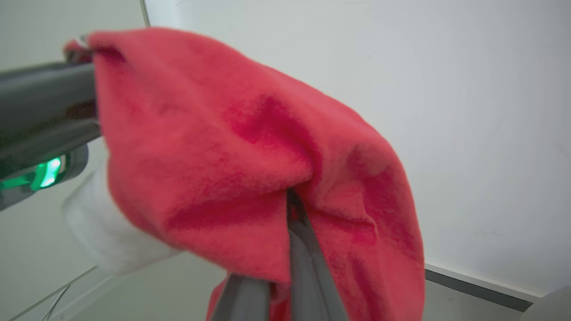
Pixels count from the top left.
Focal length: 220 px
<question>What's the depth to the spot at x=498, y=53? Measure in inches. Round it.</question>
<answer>15 inches</answer>
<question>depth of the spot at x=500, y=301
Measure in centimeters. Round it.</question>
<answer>53 centimeters</answer>
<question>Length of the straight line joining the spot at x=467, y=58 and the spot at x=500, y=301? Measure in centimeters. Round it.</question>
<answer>60 centimeters</answer>
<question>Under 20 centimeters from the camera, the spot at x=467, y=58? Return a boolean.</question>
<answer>false</answer>
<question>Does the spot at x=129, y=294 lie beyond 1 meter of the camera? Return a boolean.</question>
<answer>false</answer>
